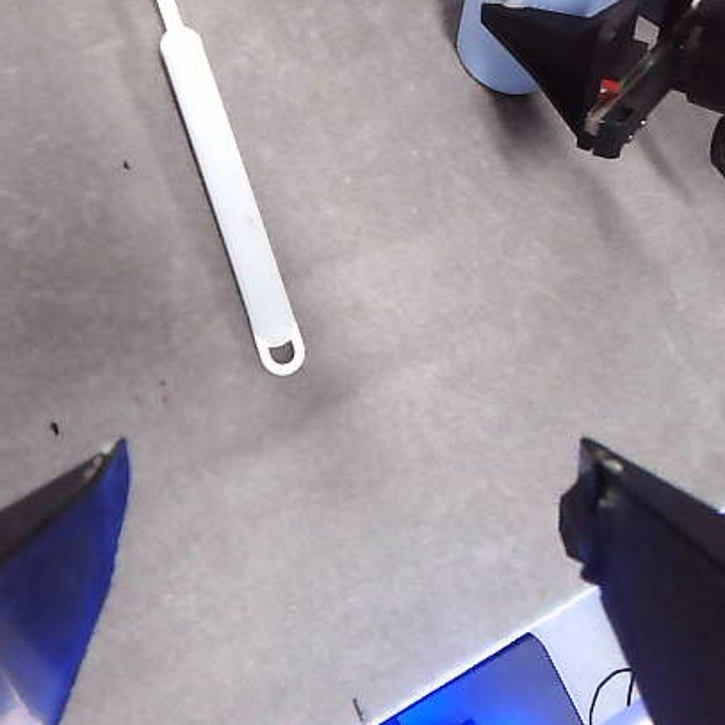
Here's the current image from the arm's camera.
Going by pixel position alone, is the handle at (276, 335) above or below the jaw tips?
Above

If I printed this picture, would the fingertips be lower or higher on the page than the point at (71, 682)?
Higher

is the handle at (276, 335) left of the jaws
Yes

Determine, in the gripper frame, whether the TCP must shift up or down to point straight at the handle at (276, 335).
Down

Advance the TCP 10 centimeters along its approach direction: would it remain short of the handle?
Yes

